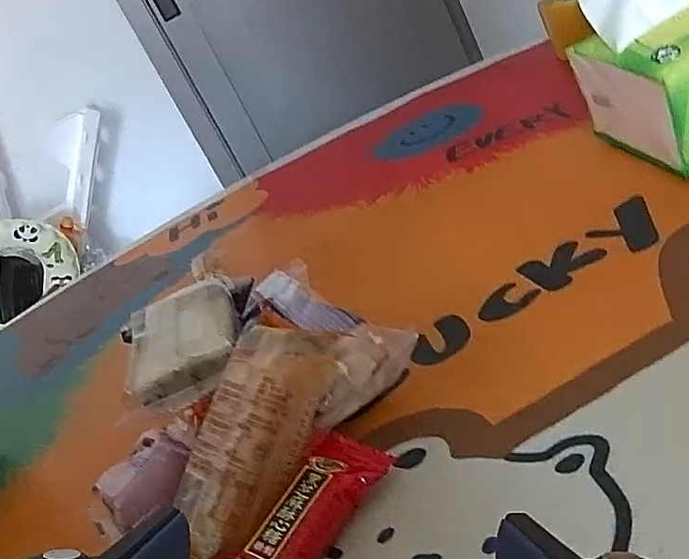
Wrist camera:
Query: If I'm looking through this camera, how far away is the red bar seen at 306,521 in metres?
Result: 0.217 m
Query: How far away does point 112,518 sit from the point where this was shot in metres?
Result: 0.264 m
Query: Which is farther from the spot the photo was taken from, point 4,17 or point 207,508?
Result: Point 4,17
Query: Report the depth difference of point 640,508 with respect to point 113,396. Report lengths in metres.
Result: -0.215 m
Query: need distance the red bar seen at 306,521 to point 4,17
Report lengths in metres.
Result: 1.952 m
